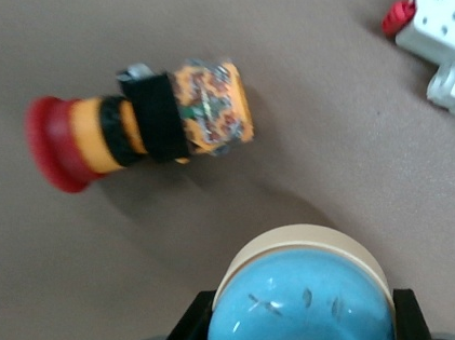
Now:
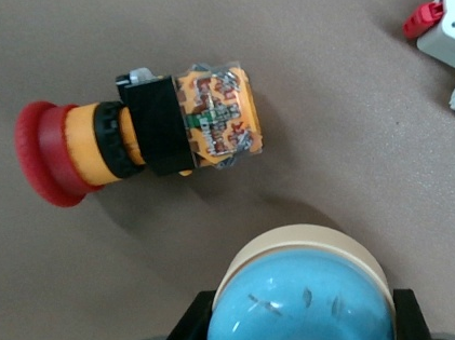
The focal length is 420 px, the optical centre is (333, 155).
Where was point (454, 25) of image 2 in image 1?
[425, 21]
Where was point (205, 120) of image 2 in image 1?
[200, 111]
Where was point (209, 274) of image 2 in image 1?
[208, 261]
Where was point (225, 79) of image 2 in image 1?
[217, 73]
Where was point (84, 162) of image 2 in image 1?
[89, 151]
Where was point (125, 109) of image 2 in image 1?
[125, 102]
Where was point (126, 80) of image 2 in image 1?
[126, 75]
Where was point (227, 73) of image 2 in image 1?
[219, 68]
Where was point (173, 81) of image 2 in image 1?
[169, 76]
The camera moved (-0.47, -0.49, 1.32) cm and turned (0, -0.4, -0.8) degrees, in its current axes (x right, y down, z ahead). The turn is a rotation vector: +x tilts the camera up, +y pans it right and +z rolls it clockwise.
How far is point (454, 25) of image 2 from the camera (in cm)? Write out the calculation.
In image 1: (425, 21)
Lens distortion: small
Without the rotation = (425, 21) rotated by (0, 0.4, 0.8) degrees = (430, 22)
Shift in x = 430 − 454 = -24 px
Pixels from centre = 430 − 333 = 97 px
Depth = (focal length × move right − pixels from centre × move ahead) ÷ shift = (420 × (-0.47) − 97 × 1.32) ÷ (-24) = (-197.4 − 128.04) ÷ (-24) = -325.44 ÷ (-24) = 13.6 cm
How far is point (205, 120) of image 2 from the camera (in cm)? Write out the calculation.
In image 1: (200, 111)
Lens distortion: small
Without the rotation = (200, 111) rotated by (0, 0.4, 0.8) degrees = (204, 109)
Shift in y = 109 − 120 = -11 px
Pixels from centre = 109 − 155 = -46 px
Depth = (focal length × move down − pixels from centre × move ahead) ÷ shift = (420 × (-0.49) − (-46) × 1.32) ÷ (-11) = (-205.8 − (-60.72)) ÷ (-11) = -145.08 ÷ (-11) = 13.2 cm
